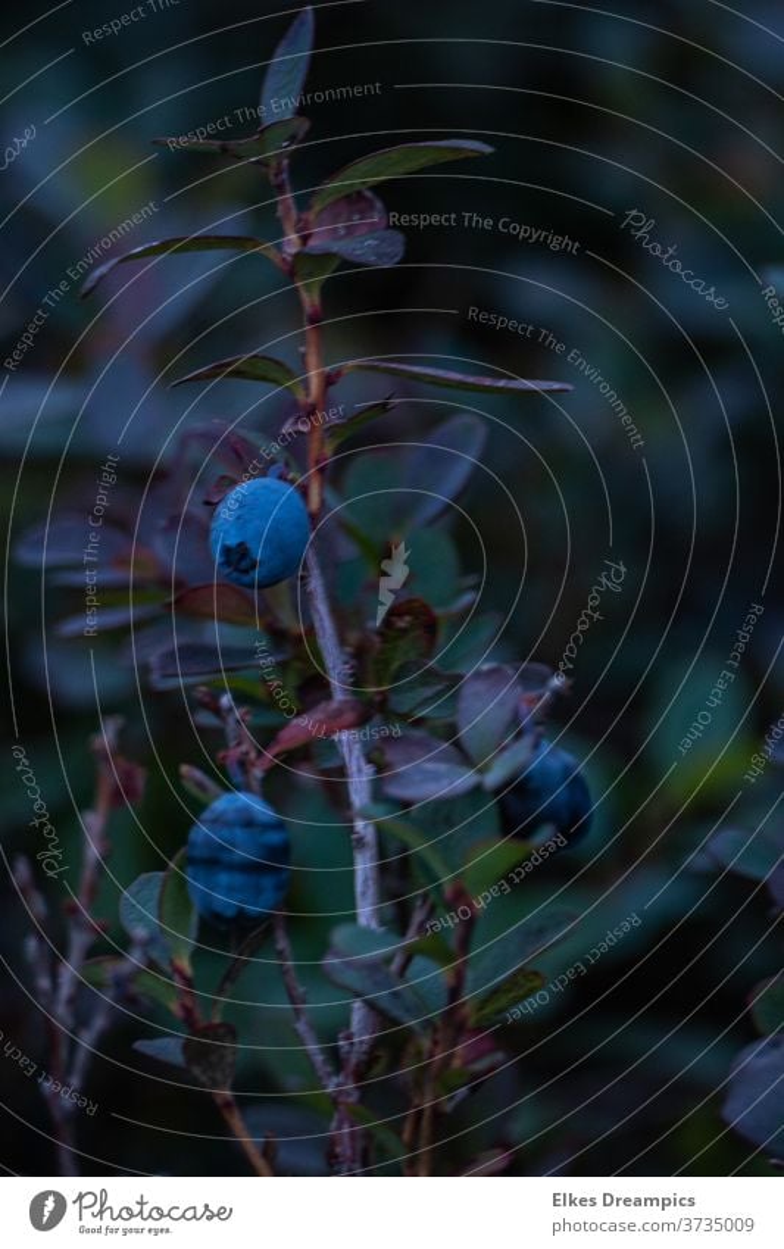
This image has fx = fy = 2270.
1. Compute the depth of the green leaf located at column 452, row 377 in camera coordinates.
16.8 cm.
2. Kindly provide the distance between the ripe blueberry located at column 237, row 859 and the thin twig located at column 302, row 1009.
Somewhere around 1.3 cm.
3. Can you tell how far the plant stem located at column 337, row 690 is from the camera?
Looks like 18.1 cm.
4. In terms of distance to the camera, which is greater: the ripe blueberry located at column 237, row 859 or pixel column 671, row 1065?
My answer is pixel column 671, row 1065.
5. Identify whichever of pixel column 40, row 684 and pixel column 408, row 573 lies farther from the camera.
Pixel column 40, row 684 lies farther out.
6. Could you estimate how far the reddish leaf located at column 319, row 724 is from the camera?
17.8 cm, roughly.
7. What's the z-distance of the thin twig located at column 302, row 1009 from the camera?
Close to 17.9 cm.
